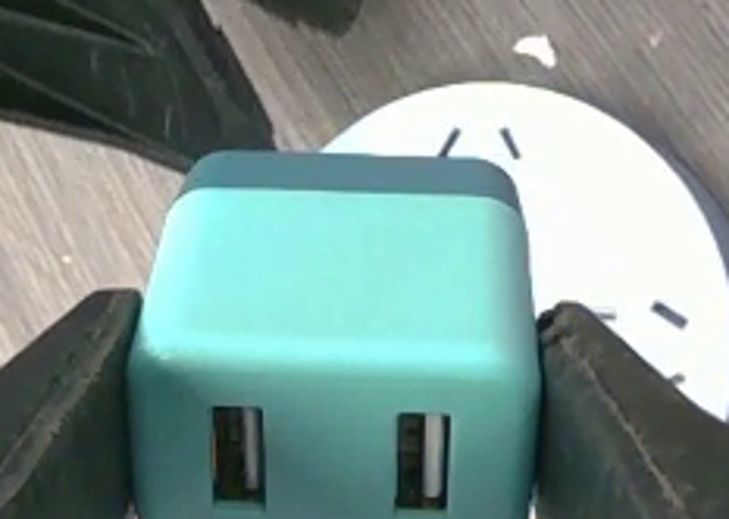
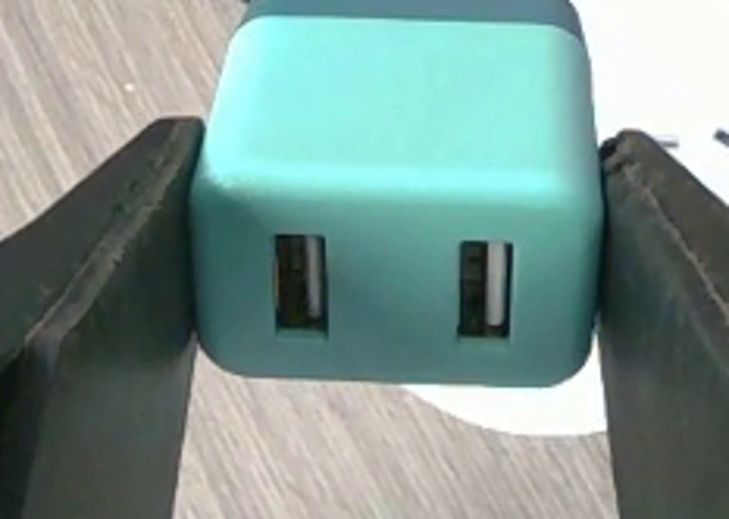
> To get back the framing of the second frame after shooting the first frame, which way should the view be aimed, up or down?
down
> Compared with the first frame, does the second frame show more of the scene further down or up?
down
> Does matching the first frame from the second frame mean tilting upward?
yes
